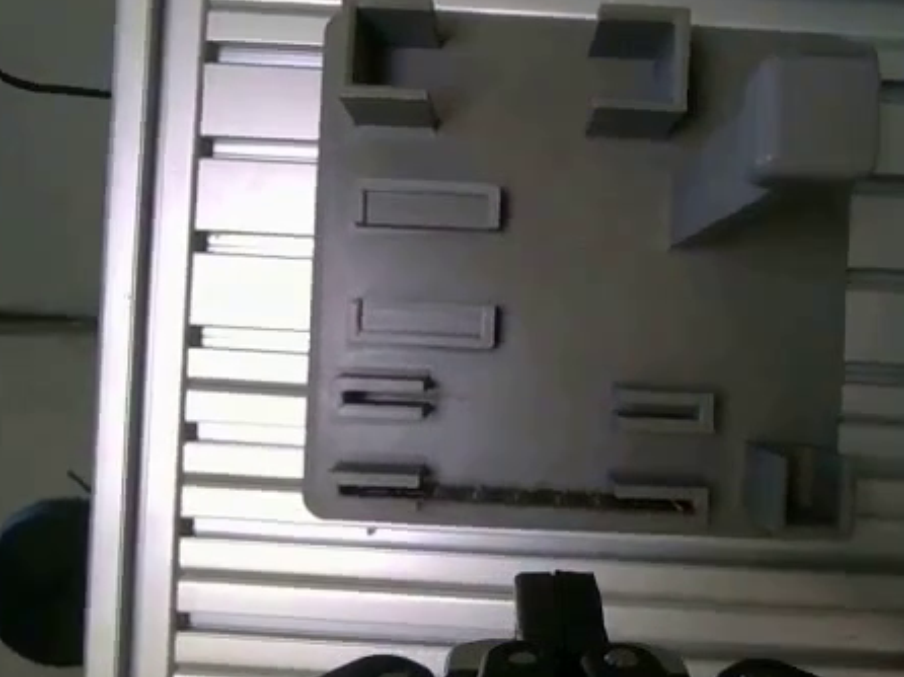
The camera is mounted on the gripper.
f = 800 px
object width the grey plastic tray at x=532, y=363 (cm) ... 21.4
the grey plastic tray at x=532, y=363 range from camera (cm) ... 32.4
